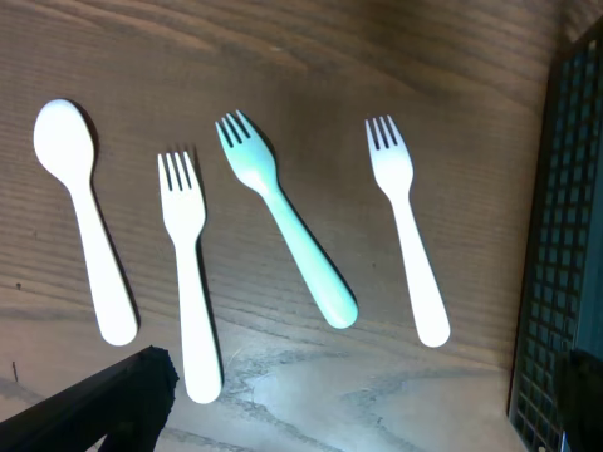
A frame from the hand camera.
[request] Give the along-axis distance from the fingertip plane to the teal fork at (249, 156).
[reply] 18.1 cm
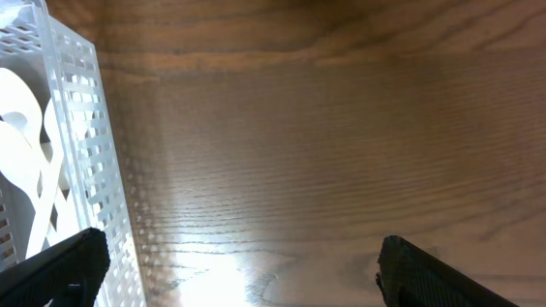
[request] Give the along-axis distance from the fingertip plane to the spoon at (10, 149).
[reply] 17.0 cm
